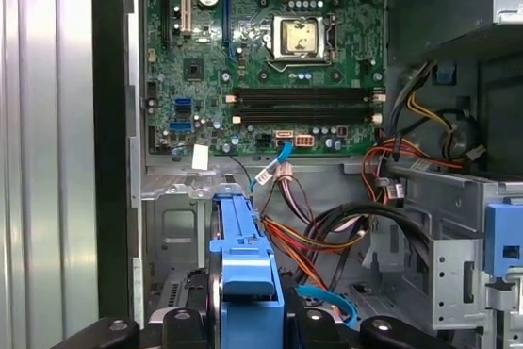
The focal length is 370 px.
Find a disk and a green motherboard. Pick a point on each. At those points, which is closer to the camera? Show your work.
Disk: at (246, 275), depth ~ 12.3 cm
Green motherboard: at (277, 54), depth ~ 38.1 cm
Depths: 12.3 < 38.1
Answer: disk
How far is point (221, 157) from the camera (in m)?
0.391
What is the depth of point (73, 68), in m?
0.397
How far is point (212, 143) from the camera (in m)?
0.386
